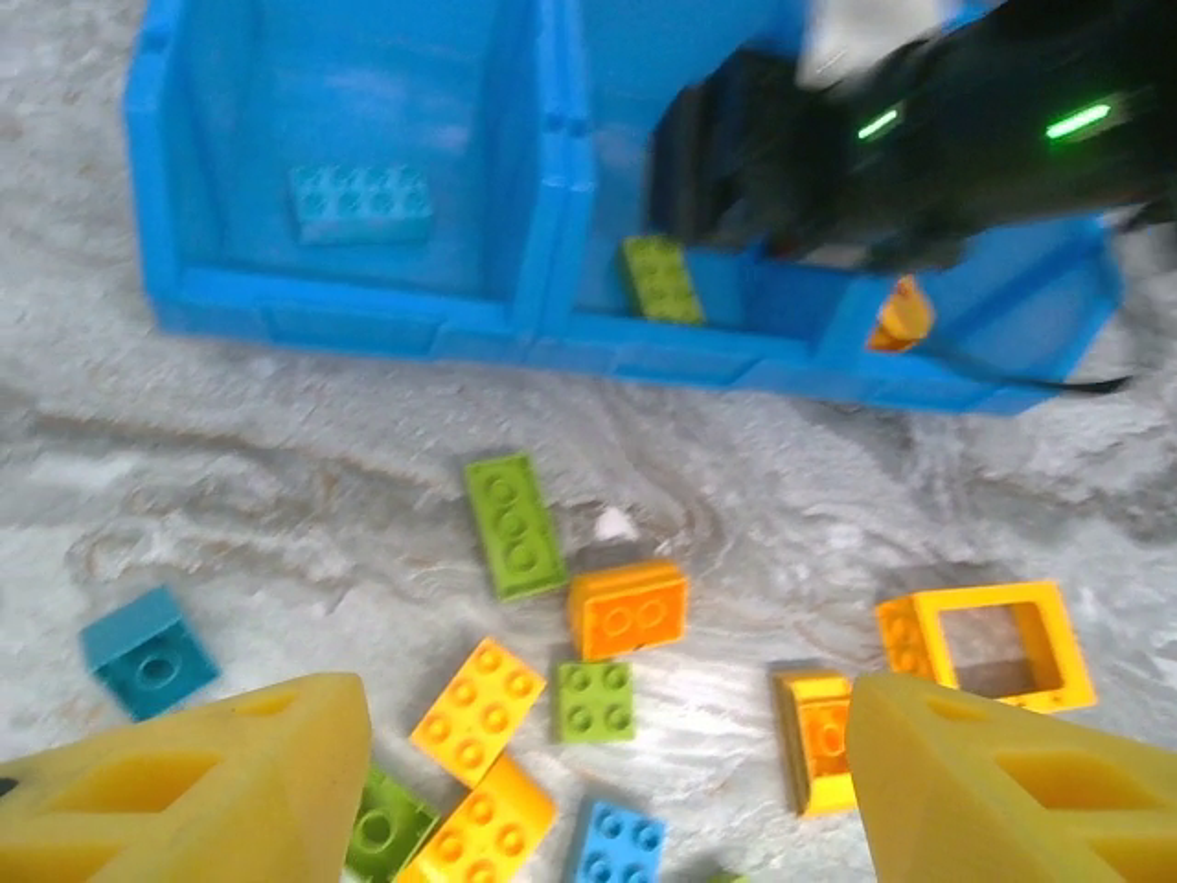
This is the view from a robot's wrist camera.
Two claims: the orange brick located at (626, 611) is to the left of the teal brick located at (363, 199), or the orange brick located at (626, 611) is to the right of the teal brick located at (363, 199), from the camera's view. Which direction appears in the true claim: right or left?
Right
A cursor meant for the orange brick located at (626, 611) was placed on the teal brick located at (363, 199) by mistake. Which direction, as seen in this photo, corrects it: left or right?
Right
If objects were handed over in order from the top of the image to the bottom, which of the teal brick located at (363, 199) or the orange brick located at (626, 611) would be handed over first?
The teal brick
Cropping away the lower part of the picture bit by bit, which of the teal brick located at (363, 199) or the long green brick located at (512, 525) is the last to remain?
The teal brick
